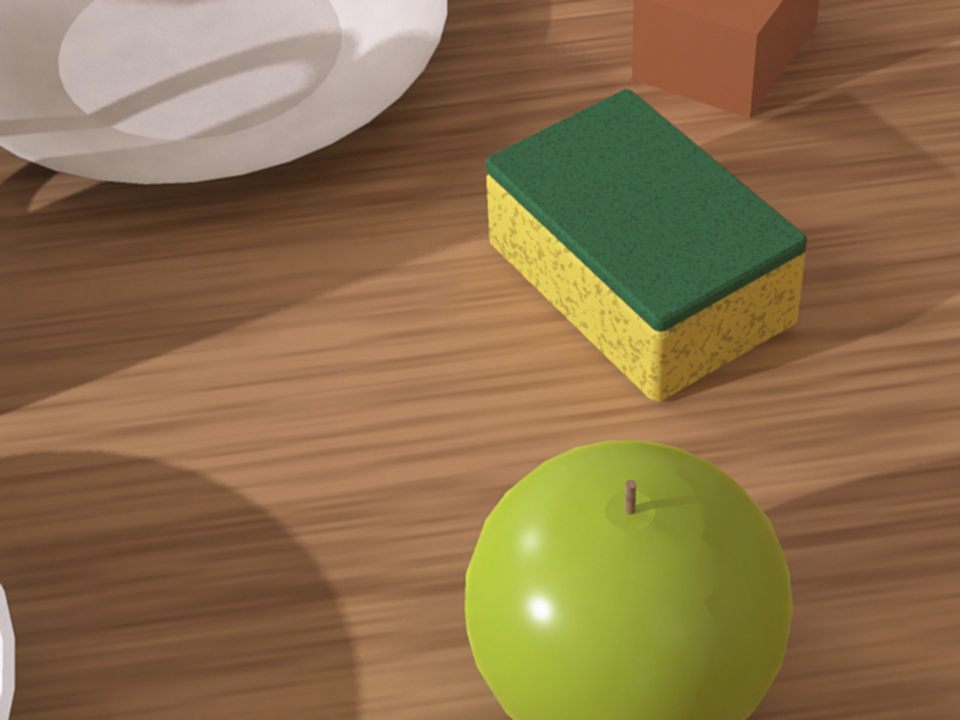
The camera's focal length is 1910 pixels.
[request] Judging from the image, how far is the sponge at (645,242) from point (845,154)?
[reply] approx. 11.3 cm
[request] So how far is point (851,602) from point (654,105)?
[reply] approx. 21.5 cm
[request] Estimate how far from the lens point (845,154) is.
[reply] approx. 64.5 cm
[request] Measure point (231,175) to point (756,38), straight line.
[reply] approx. 17.9 cm
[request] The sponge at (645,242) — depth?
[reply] approx. 56.7 cm
